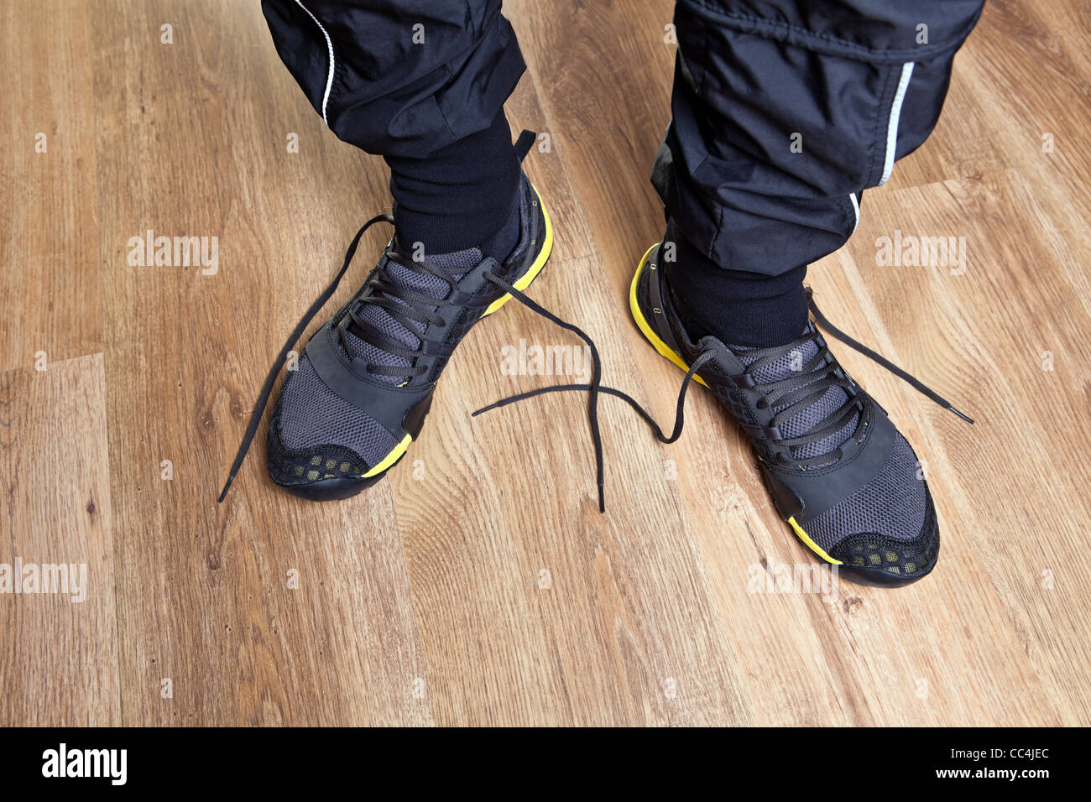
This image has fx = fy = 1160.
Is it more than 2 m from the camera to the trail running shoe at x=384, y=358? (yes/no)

No

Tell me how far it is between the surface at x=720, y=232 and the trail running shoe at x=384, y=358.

The estimated distance from the trail running shoe at x=384, y=358 to the surface at x=720, y=232 is 0.230 m.

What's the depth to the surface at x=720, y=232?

In this image, the depth of the surface at x=720, y=232 is roughly 0.610 m.

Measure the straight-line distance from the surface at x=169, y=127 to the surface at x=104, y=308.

The direct distance between the surface at x=169, y=127 and the surface at x=104, y=308 works out to 0.160 m.

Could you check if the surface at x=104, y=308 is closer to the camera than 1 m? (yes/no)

Yes

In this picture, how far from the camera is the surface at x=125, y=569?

As far as I can tell, the surface at x=125, y=569 is 0.714 m from the camera.

